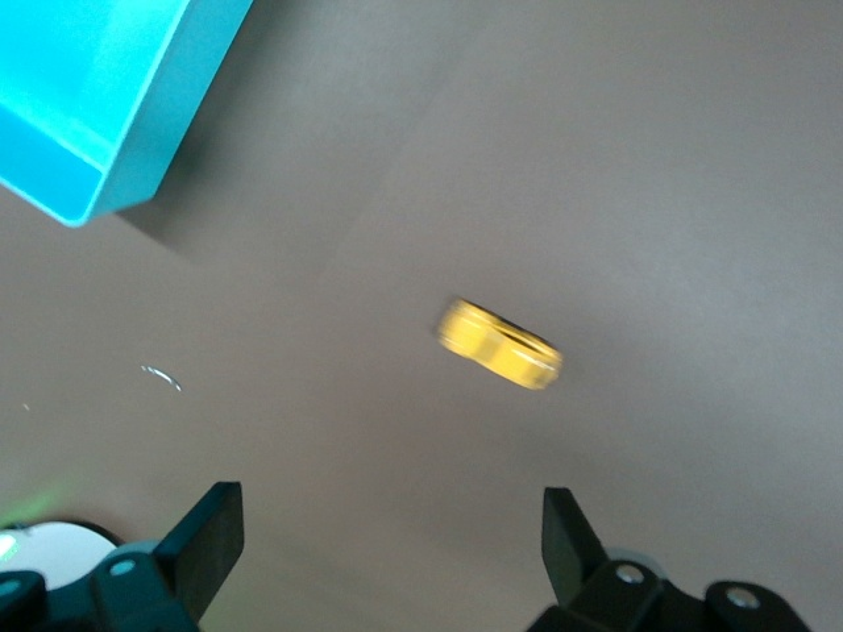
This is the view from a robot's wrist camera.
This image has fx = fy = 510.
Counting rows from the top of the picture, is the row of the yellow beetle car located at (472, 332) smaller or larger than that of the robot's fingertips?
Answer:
smaller
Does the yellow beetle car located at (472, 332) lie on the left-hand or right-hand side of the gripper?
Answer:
right
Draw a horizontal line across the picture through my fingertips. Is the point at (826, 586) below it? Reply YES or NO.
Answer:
YES
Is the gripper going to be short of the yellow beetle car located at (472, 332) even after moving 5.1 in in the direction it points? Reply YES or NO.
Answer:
YES
